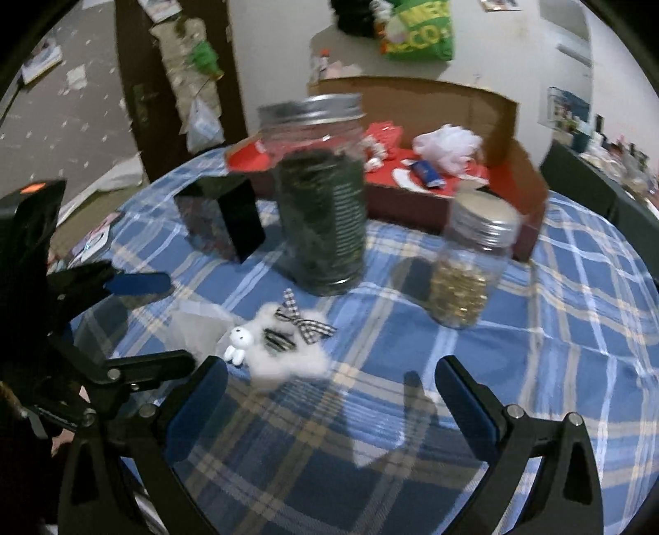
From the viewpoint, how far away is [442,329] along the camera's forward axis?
0.484 ft

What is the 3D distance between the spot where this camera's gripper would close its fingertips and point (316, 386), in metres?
0.022

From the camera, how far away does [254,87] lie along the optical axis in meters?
1.195

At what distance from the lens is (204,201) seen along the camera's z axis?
17.2 cm

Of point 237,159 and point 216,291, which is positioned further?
point 237,159

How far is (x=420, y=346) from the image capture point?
5.61 inches

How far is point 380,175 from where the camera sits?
0.305m

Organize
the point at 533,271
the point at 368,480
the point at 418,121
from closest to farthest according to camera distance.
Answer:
the point at 368,480
the point at 533,271
the point at 418,121

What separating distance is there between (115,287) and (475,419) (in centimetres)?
24.0

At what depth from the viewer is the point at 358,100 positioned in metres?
0.101

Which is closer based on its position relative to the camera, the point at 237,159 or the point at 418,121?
the point at 237,159

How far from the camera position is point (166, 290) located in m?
0.184

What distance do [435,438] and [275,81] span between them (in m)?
1.699

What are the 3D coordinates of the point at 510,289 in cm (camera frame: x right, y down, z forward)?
(14.3, 0.3, 16.3)

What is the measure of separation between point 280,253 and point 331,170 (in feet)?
0.361

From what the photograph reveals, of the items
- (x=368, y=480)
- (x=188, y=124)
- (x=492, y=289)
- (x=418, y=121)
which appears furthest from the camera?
(x=188, y=124)

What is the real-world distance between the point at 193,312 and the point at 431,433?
15.6 cm

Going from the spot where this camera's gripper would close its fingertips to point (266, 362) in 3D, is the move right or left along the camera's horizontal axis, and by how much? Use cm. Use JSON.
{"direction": "left", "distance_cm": 3.7}

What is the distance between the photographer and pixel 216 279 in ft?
0.656

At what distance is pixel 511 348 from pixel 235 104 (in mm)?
1813

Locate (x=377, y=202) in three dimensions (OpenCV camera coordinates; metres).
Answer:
(0.043, -0.076, 0.220)

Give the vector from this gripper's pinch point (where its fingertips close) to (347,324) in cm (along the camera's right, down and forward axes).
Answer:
(1.0, -1.2, 3.0)

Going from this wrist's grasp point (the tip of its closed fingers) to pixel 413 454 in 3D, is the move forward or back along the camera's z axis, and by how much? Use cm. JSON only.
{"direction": "back", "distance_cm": 2.9}

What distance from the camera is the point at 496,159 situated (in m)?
0.319

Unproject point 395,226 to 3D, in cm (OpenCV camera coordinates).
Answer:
(5.7, -5.2, 21.3)

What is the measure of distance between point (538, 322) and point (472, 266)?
8.3 centimetres
